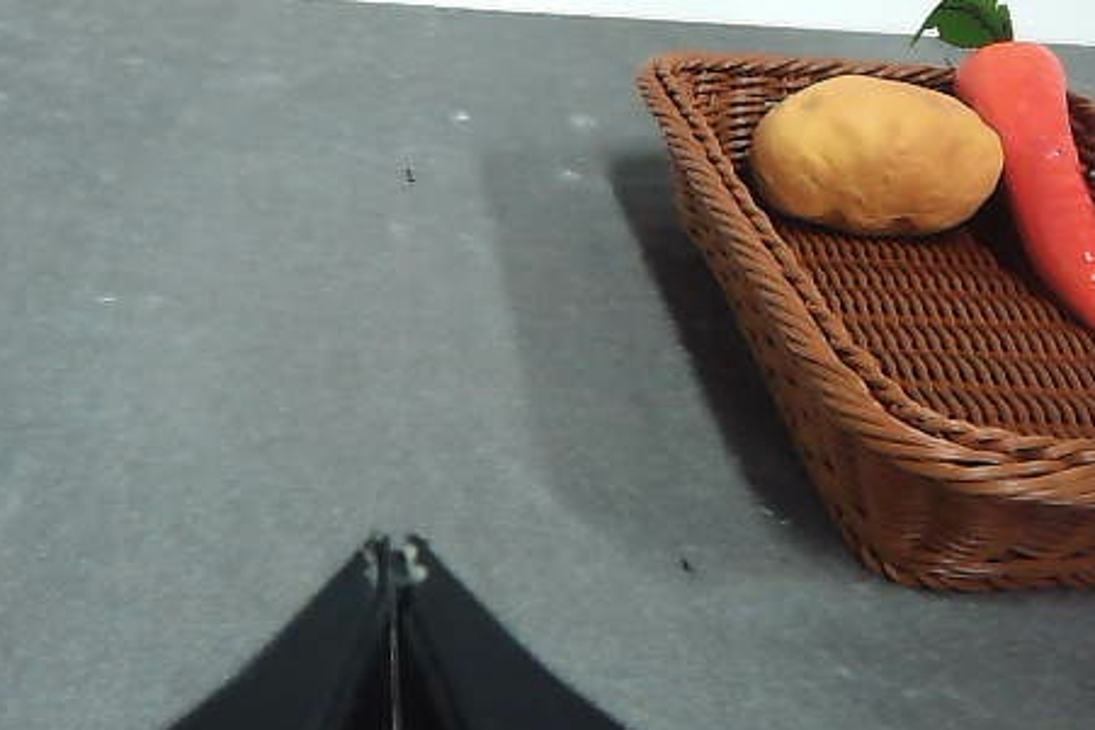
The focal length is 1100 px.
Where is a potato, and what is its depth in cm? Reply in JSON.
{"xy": [870, 156], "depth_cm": 42.9}
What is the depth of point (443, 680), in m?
0.094
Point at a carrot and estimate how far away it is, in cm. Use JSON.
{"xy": [1011, 81], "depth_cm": 45.0}
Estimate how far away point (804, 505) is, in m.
0.329
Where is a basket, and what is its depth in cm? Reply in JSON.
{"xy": [972, 432], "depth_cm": 25.3}
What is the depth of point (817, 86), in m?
0.454
